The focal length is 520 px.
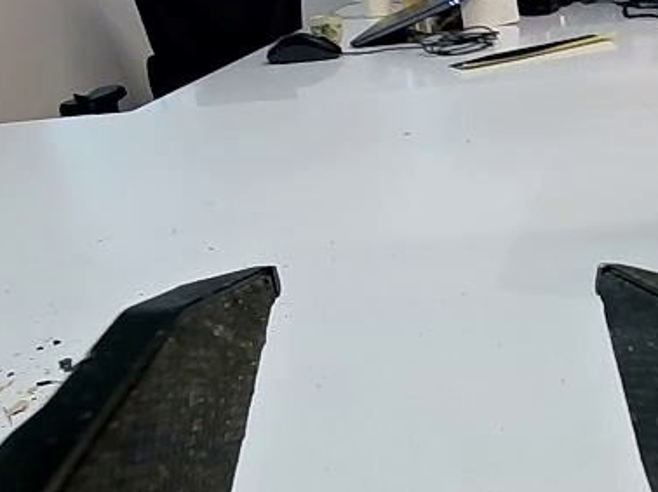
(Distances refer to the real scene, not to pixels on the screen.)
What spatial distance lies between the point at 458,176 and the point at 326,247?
4.49 inches

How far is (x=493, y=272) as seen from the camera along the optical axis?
22.8 centimetres

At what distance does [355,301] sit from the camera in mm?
226

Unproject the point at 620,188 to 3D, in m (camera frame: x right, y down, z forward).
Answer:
(0.166, -0.033, 0.280)

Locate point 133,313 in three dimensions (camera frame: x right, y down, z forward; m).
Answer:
(-0.025, 0.009, 0.076)

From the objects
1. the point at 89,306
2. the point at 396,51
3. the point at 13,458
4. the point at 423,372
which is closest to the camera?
the point at 13,458

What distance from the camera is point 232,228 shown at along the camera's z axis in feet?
1.042

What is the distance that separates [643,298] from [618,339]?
1.3 cm

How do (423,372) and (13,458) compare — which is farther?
(423,372)

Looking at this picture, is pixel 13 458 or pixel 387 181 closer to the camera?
pixel 13 458

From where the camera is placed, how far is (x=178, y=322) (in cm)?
7.3

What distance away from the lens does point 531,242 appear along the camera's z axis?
0.245m

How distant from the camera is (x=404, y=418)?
164mm

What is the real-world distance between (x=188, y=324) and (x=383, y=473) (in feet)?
0.317

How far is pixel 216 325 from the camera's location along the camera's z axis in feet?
0.270

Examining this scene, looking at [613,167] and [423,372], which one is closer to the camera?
[423,372]

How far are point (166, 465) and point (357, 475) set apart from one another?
9.3 centimetres

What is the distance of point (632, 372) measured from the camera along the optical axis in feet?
0.262

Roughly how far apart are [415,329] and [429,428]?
0.160ft

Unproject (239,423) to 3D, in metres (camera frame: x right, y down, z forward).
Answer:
(-0.014, 0.029, 0.089)

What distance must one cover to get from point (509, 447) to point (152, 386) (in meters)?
0.115

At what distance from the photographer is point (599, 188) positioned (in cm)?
28.4

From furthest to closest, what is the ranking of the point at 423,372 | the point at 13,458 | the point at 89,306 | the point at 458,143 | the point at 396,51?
the point at 396,51, the point at 458,143, the point at 89,306, the point at 423,372, the point at 13,458
